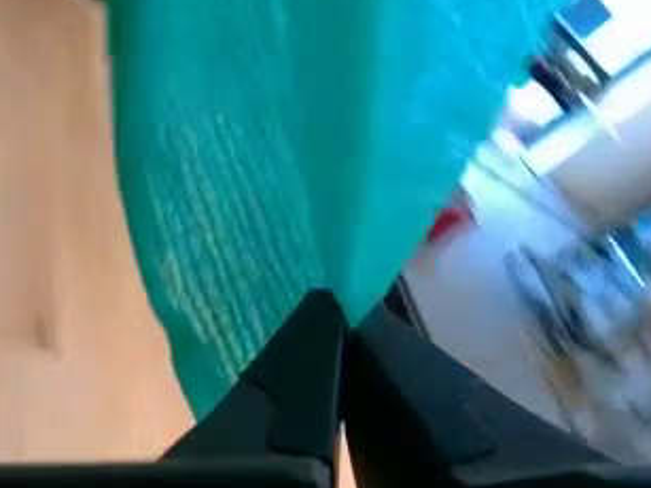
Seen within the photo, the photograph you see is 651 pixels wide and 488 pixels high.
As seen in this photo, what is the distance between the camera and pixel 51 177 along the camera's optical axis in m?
0.39

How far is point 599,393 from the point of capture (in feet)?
10.41

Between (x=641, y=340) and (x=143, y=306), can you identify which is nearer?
(x=143, y=306)

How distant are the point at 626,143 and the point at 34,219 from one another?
3544mm

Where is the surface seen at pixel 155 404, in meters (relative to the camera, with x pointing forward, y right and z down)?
(0.355, -0.088, 0.082)

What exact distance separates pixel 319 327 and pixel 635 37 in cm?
386.6

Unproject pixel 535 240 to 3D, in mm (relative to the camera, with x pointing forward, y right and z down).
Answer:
(3526, 1041, -22)

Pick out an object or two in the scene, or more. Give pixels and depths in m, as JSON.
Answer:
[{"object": "bandage", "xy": [325, 279], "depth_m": 0.115}]

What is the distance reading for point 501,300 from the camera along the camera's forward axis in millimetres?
3332

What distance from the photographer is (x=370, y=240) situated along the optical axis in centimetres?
11.4

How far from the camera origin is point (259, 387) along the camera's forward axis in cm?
7.3

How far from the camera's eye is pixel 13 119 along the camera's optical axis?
0.40 meters

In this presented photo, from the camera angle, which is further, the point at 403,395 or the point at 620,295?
the point at 620,295

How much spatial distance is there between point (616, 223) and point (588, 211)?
0.496ft

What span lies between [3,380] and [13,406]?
0.50 inches

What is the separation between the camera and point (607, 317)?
3265 mm

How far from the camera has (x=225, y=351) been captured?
121 mm

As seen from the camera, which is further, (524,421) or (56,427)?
(56,427)
